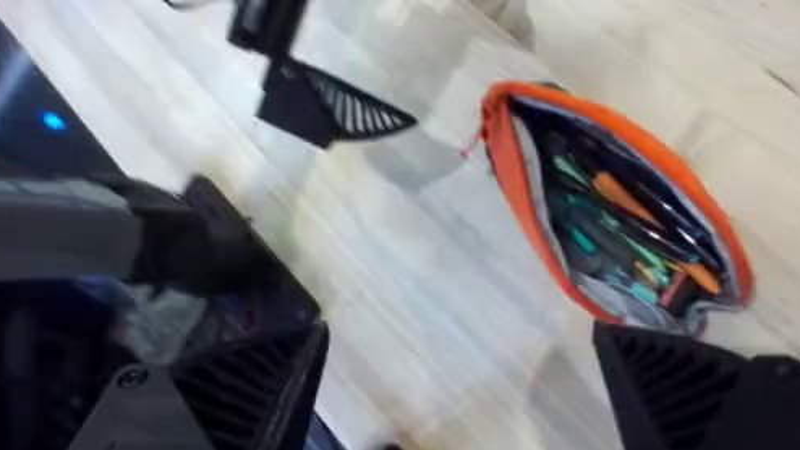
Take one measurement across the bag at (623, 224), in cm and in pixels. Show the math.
Actual size ≈ 21.1 cm
Edge pixels: (514, 82), (702, 328)
Size in pixels = √((702 − 514)² + (328 − 82)²) = 310 px
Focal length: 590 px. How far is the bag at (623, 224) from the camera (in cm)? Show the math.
Depth = focal length × actual size / size in pixels = 590 × 21.1 / 310 = 40.2 cm
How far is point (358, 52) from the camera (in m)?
0.54
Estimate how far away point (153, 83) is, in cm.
63.0
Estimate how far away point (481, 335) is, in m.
0.49
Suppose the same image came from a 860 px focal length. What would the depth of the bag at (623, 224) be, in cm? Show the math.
Depth = focal length × actual size / size in pixels = 860 × 21.1 / 310 = 58.5 cm
